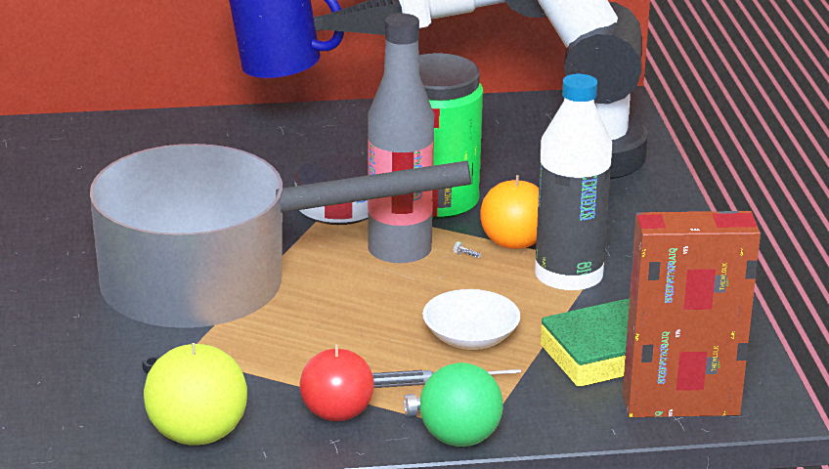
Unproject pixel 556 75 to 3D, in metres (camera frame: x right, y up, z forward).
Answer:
(0.157, 0.176, 2.254)

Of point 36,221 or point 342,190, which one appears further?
point 36,221

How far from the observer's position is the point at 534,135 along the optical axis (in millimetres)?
2115

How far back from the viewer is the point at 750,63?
4312 millimetres

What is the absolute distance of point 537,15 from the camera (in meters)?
2.018

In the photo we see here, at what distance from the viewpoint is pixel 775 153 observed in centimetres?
394.8

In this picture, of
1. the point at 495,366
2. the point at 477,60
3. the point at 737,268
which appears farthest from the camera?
the point at 477,60

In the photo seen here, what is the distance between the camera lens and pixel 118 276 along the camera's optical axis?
1.778m

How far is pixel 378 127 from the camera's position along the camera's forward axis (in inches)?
71.73

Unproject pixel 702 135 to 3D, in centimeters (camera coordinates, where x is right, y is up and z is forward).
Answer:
(56.7, 19.5, 401.4)

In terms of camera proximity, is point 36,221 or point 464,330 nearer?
point 464,330

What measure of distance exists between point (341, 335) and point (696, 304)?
0.328 meters

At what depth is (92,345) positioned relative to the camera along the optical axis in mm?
1755

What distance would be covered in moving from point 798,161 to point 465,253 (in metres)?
2.150

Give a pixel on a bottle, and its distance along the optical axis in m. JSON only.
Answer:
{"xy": [574, 191], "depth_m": 1.794}

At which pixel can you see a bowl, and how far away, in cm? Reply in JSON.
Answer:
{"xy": [471, 318], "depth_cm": 179.2}

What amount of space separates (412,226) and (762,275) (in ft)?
5.872

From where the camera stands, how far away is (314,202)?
1799mm

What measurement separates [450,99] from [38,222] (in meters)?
0.411
